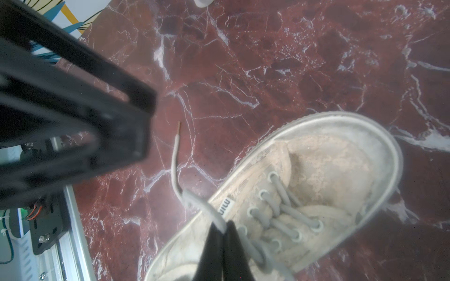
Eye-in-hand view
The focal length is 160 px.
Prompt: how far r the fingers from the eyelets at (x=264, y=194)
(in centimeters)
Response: 4.5 cm.

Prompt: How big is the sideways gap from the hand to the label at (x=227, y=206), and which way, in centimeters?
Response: 0.4 cm right.

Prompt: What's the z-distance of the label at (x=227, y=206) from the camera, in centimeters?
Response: 12.7 cm.

